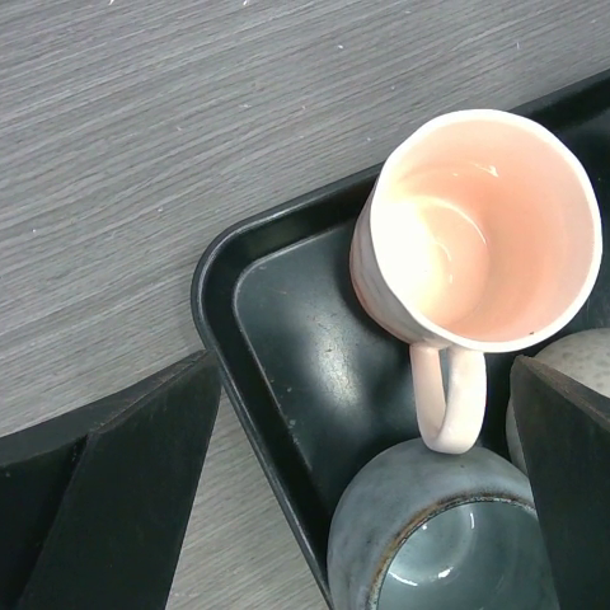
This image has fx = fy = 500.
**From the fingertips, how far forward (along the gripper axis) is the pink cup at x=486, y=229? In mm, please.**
109

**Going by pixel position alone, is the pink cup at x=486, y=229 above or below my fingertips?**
above

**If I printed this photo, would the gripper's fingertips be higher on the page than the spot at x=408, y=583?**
yep

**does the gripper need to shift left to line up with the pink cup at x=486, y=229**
nope

